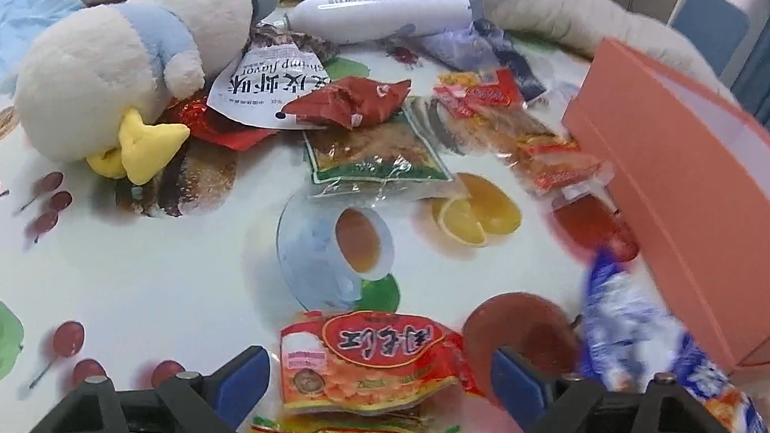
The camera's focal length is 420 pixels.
Rotating the picture 90 degrees counterclockwise, which would sit farther right, the big white-and-pale-blue plush toy near 103,72 or the orange-red snack packet near 364,363?
Answer:
The orange-red snack packet.
If the box near 728,221 must end up exactly halfway across the photo, which way does it travel, left or right?
Answer:
Left.
In a mirror-image copy of this picture, where would the big white-and-pale-blue plush toy near 103,72 be relative to the orange-red snack packet near 364,363: right or left?
Answer:
Right.
If a text caption were centered exactly between the orange-red snack packet near 364,363 and the big white-and-pale-blue plush toy near 103,72, on which side of the caption would the orange-red snack packet near 364,363 be: right or left?
Answer:
Right.
Sweeping upward from the bottom border of the picture, would the orange-red snack packet near 364,363 be reached after the big white-and-pale-blue plush toy near 103,72?
Answer:
No.
